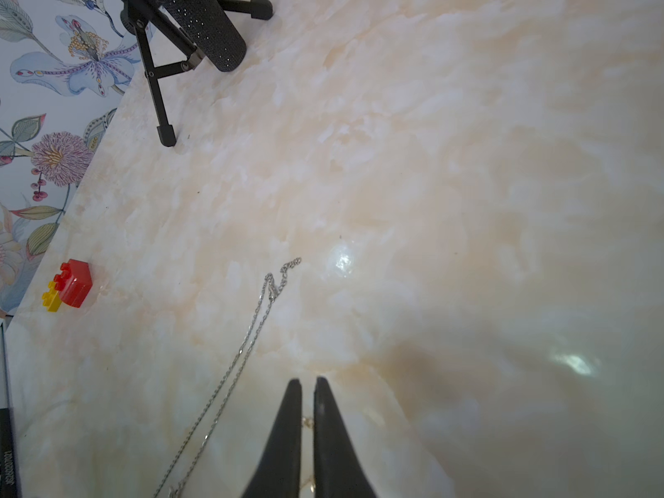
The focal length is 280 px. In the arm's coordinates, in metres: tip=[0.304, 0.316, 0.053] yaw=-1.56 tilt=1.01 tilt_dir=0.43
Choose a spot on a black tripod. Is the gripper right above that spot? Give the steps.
Black tripod: pixel (212, 23)
Going straight down, the gripper lands at: (356, 392)
Gap right in the image: about -0.101 m
Gap up in the image: about 0.279 m
Image right, in the arm's axes = (cos(yaw), sin(yaw)) = (cos(-1.56), sin(-1.56)) = (0.011, -1.000)
Image up, in the arm's axes = (-sin(yaw), cos(yaw)) = (1.000, 0.011)
Move = gap right * image right + gap up * image up = -0.101 * (0.011, -1.000) + 0.279 * (1.000, 0.011) = (0.278, 0.104) m
Target = tip + move = (0.304, 0.316) + (0.278, 0.104) = (0.582, 0.420) m
Distance to move = sqrt(0.278^2 + 0.104^2) = 0.297 m
Lined up (within 0.02 m)? 0.297 >= 0.02, so no
